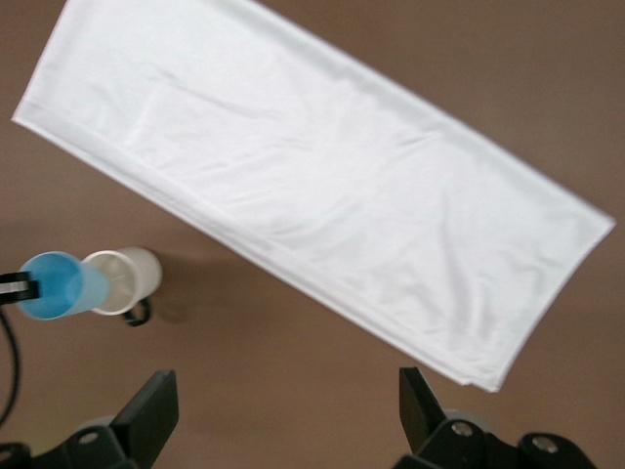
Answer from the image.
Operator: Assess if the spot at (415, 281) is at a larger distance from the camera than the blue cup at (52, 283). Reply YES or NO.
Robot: YES
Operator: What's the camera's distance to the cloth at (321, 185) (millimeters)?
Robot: Around 606 mm
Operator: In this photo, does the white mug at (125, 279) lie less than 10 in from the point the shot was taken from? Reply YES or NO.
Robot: NO
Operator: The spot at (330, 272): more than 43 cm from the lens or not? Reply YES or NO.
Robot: YES
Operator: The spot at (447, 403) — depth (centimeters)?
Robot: Around 63.3 cm
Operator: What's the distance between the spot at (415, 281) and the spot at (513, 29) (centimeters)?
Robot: Around 41.9 cm
